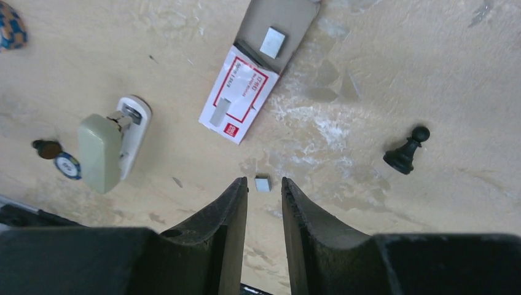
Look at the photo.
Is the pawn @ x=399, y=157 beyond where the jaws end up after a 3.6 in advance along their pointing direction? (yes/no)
no
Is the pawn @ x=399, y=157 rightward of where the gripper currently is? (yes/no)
yes
